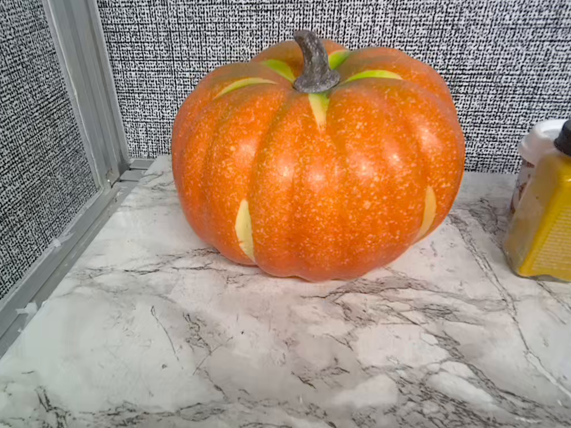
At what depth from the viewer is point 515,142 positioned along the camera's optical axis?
0.467m

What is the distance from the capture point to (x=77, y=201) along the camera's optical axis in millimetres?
404

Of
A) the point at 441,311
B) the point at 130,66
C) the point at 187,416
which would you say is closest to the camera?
the point at 187,416

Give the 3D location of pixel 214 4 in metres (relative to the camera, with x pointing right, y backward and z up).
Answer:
(-0.076, -0.403, 0.205)

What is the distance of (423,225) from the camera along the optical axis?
10.27 inches

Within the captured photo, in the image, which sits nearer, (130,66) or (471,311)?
(471,311)

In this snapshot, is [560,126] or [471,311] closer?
[471,311]

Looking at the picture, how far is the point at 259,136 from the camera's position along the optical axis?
0.777 feet

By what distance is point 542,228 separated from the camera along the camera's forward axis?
0.966 ft

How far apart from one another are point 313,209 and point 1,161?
27.7 centimetres

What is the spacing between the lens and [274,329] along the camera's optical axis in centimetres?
25.9

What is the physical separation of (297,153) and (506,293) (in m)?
0.191

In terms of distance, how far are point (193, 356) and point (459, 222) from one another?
26.5 centimetres

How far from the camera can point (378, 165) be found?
0.759 feet

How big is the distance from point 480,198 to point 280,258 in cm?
24.7

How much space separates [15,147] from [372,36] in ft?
1.194

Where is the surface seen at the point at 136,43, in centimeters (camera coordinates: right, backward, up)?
(-17.0, -42.0, 18.0)

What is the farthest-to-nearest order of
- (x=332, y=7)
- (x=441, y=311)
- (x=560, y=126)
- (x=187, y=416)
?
(x=332, y=7)
(x=560, y=126)
(x=441, y=311)
(x=187, y=416)

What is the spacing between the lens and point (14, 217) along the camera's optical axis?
1.054 feet

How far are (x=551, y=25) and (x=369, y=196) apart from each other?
31.7cm

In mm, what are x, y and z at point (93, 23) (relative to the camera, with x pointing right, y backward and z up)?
(-208, -395, 192)

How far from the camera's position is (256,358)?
0.240 meters
